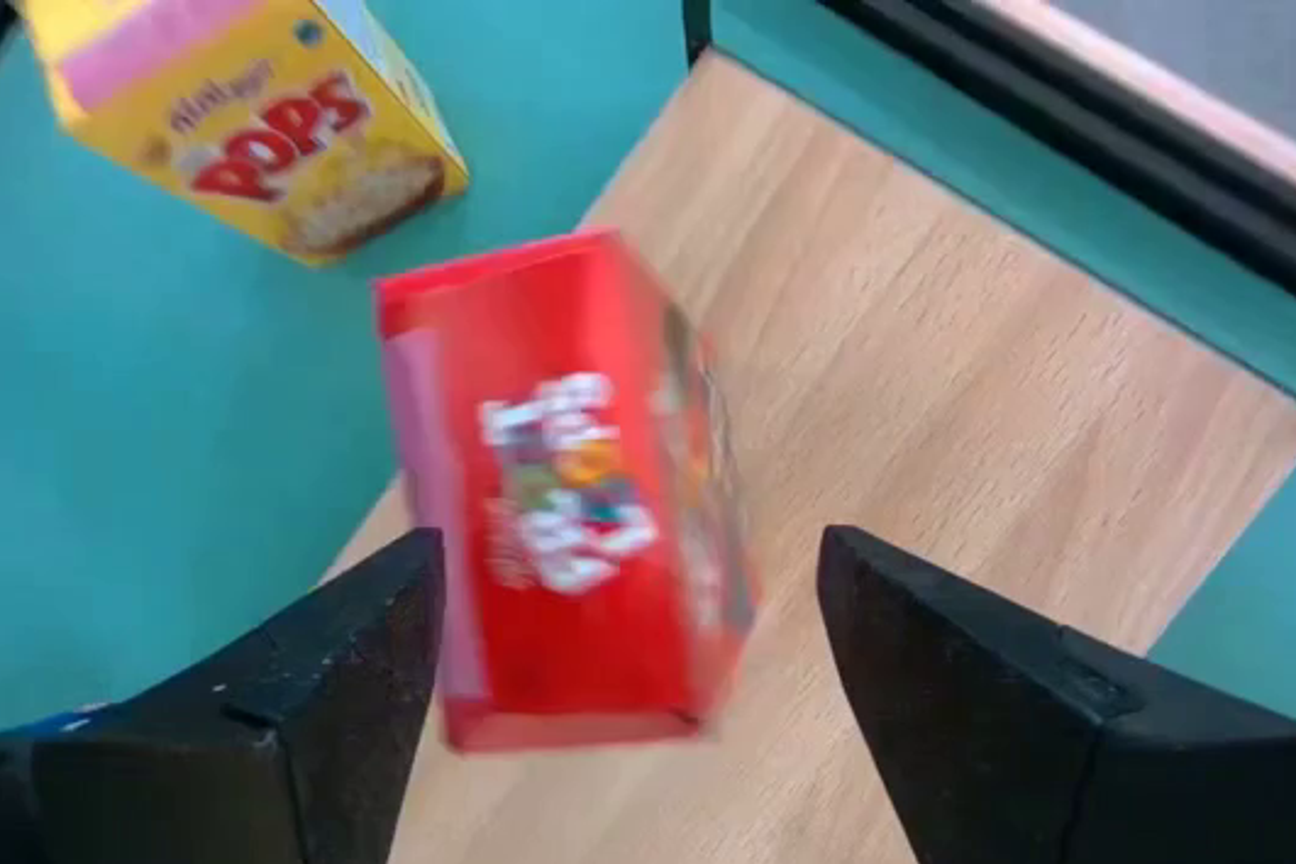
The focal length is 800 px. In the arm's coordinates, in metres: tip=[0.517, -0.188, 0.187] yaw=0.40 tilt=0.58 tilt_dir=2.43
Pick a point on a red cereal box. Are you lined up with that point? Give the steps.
Red cereal box: at (557, 403)
Going straight down, the gripper lands at: (656, 572)
Error right in the picture ≈ -0.013 m
Error up in the picture ≈ 0.024 m
Picture right, in the arm's axes = (cos(yaw), sin(yaw)) = (cos(0.40), sin(0.40)) = (0.921, 0.389)
Picture up, in the arm's axes = (-sin(yaw), cos(yaw)) = (-0.389, 0.921)
Move = error right * picture right + error up * picture up = -0.013 * (0.921, 0.389) + 0.024 * (-0.389, 0.921) = (-0.021, 0.017) m
Target = tip + move = (0.517, -0.188) + (-0.021, 0.017) = (0.496, -0.171) m
Distance to move = sqrt((-0.021)^2 + 0.017^2) = 0.027 m
Lined up (within 0.02 m)? 0.027 >= 0.02, so no
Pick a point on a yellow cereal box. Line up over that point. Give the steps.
Yellow cereal box: at (252, 98)
Going straight down, the gripper lands at: (656, 572)
Error right in the picture ≈ -0.115 m
Error up in the picture ≈ 0.121 m
Picture right, in the arm's axes = (cos(yaw), sin(yaw)) = (cos(0.40), sin(0.40)) = (0.921, 0.389)
Picture up, in the arm's axes = (-sin(yaw), cos(yaw)) = (-0.389, 0.921)
Move = error right * picture right + error up * picture up = -0.115 * (0.921, 0.389) + 0.121 * (-0.389, 0.921) = (-0.153, 0.067) m
Target = tip + move = (0.517, -0.188) + (-0.153, 0.067) = (0.364, -0.121) m
Distance to move = sqrt((-0.153)^2 + 0.067^2) = 0.167 m
Lined up to begin with (within 0.02 m)? 0.167 >= 0.02, so no
